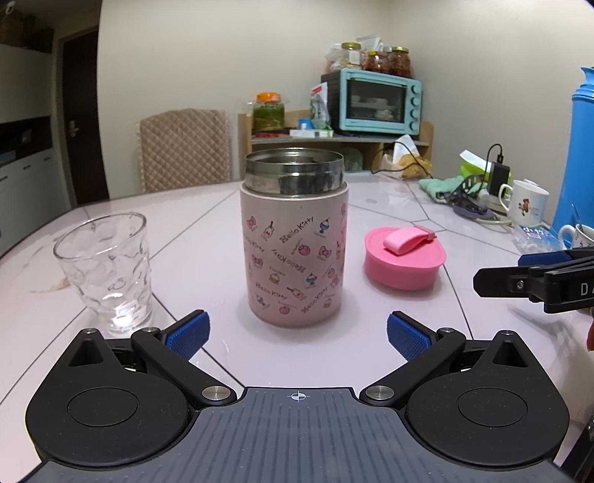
- point (312, 412) vs point (354, 22) closest: Point (312, 412).
- point (166, 183) z-depth: 1.117 metres.
- point (194, 138) distance to camera: 1.102 metres.
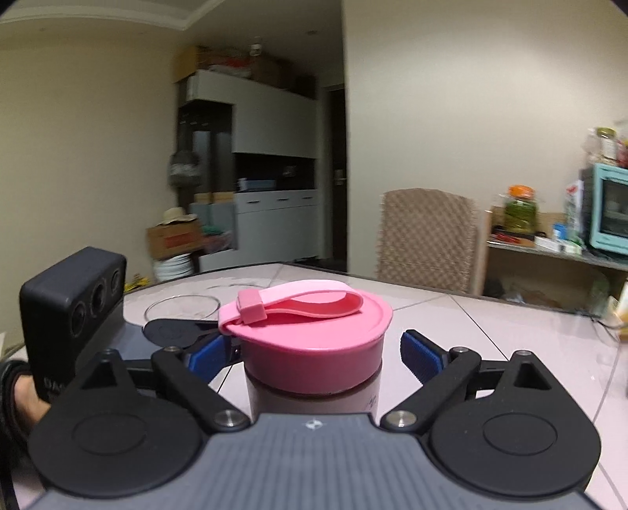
- point (263, 18) vs point (447, 336) closest: Point (447, 336).
- point (286, 30) z-depth: 1.788 metres.
- point (415, 248) distance to camera: 1.182 metres.
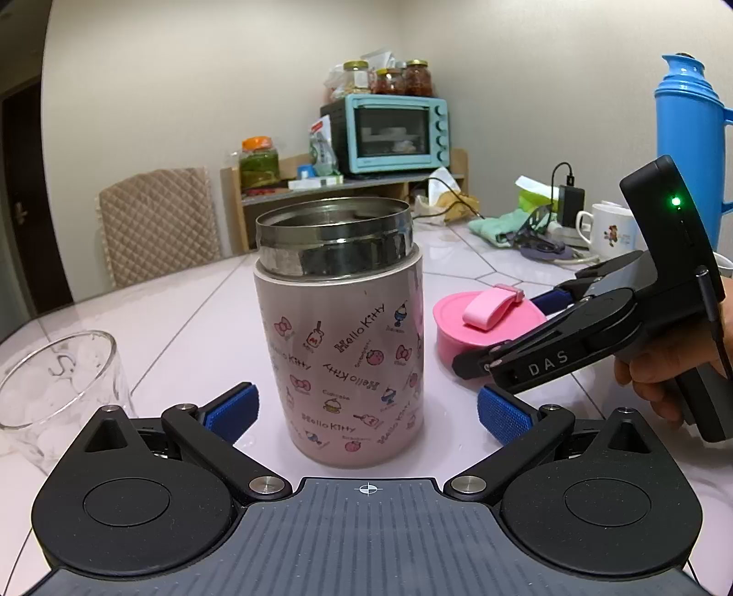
- point (611, 140) vs point (104, 174) closest: Point (611, 140).
- point (150, 194) z-depth: 0.936 metres.
- point (336, 27) distance to camera: 1.100 metres.
